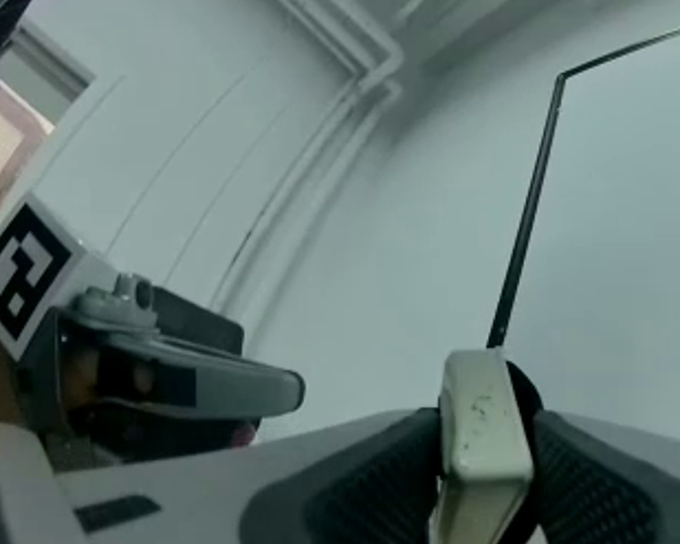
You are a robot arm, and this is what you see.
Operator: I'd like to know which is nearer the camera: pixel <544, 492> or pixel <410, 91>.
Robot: pixel <544, 492>
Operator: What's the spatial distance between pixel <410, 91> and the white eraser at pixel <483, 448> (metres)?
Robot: 2.69 meters
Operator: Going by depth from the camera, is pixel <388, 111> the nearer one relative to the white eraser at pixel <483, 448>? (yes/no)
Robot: no
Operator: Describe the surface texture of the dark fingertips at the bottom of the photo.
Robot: The dark fingertips have a ridged, grid-like texture.
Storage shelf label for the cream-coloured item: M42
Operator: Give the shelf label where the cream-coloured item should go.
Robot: The cream-coloured item should go to shelf M42.
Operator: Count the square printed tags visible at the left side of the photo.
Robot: There is one square printed tag.
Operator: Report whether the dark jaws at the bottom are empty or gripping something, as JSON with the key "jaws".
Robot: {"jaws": "gripping something"}
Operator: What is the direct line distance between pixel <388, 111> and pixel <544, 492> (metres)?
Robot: 2.49 meters
